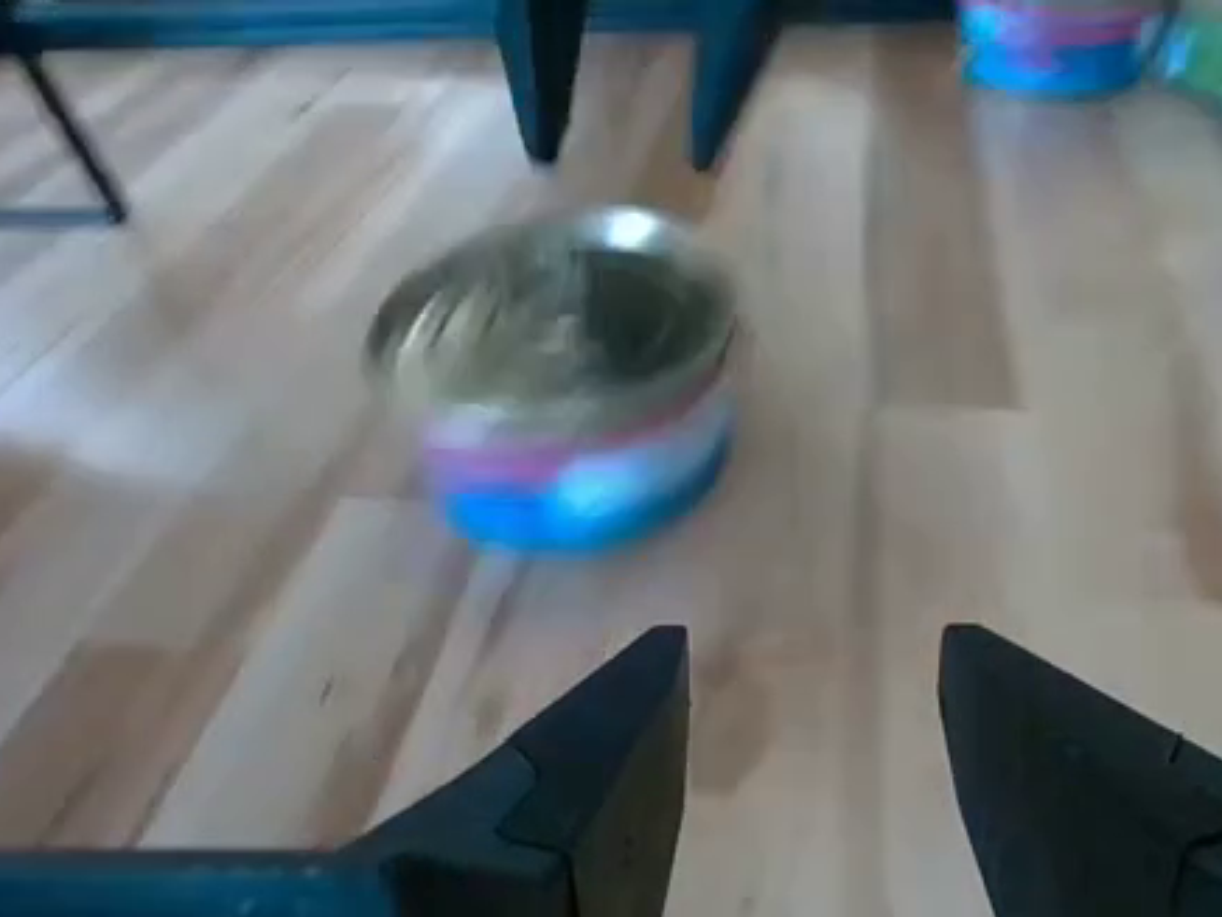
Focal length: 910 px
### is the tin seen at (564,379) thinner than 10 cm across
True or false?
True.

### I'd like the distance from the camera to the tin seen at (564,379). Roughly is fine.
About 19 cm.

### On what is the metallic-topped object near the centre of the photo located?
It is on the floor, which has a plank pattern.

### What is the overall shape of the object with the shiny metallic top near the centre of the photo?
It is a short, round cylinder.

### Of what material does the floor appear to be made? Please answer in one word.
Wood

